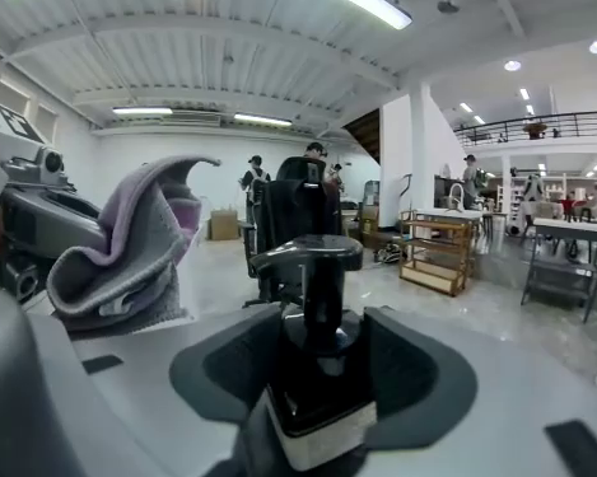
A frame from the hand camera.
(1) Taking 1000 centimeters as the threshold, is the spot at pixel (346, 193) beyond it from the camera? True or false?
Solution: False.
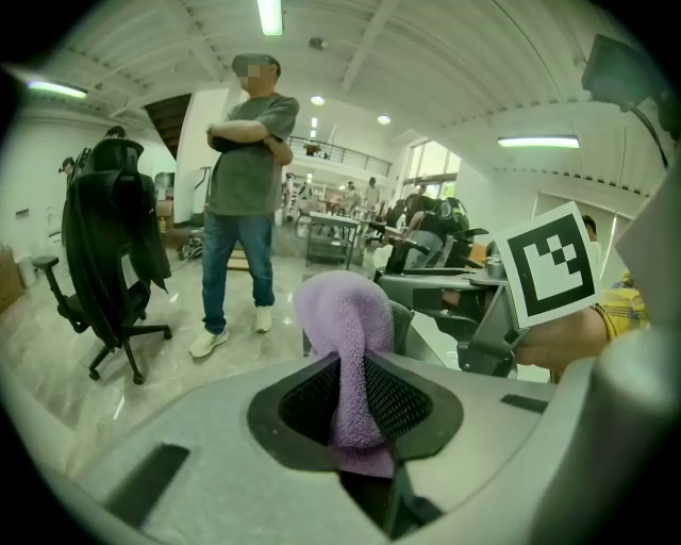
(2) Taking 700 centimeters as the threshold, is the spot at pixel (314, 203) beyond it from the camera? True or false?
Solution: False.
